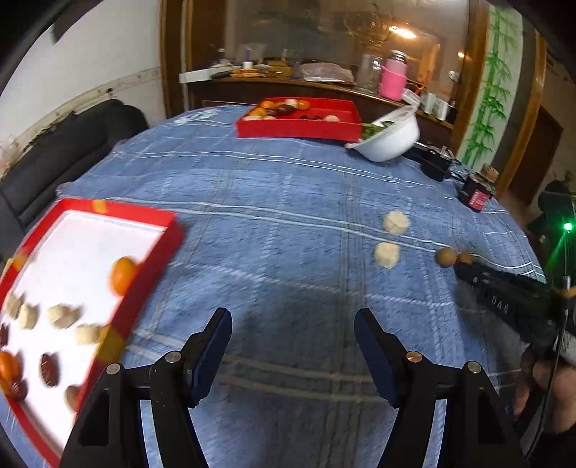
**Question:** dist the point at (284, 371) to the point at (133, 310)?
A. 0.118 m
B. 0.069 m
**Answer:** A

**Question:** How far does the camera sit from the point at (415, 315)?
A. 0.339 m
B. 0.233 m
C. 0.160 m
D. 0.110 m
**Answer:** C

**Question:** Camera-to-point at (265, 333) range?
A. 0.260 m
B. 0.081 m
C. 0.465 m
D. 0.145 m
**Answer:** D

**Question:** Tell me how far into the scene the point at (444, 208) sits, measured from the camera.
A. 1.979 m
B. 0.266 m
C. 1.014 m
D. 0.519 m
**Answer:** B

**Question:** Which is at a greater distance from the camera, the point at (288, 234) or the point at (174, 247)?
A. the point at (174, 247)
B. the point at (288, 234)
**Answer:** B

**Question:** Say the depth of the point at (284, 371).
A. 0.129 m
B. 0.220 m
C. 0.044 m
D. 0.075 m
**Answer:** A

